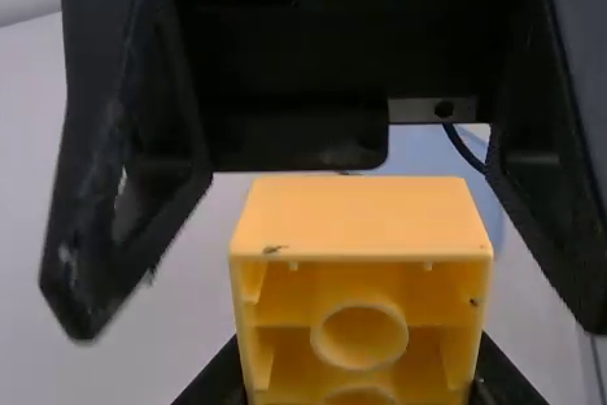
In the tool frame, what's the up/down move from the current aim to the block at (361,235)? A rough figure will do. Say it as you would aloud.
four centimetres up

